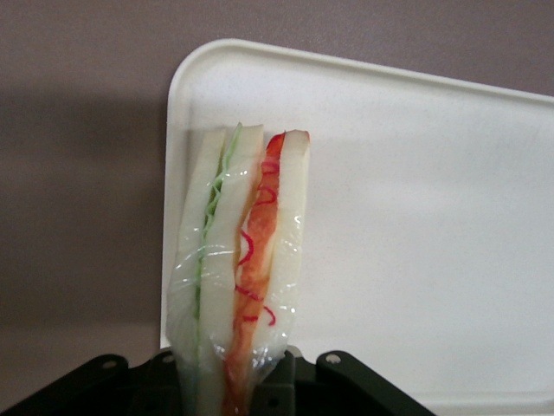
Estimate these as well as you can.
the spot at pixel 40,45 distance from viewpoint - 169 millimetres
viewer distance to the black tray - No black tray in this image
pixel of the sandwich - 241,276
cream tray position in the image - 415,217
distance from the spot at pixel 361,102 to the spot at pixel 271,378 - 157 millimetres
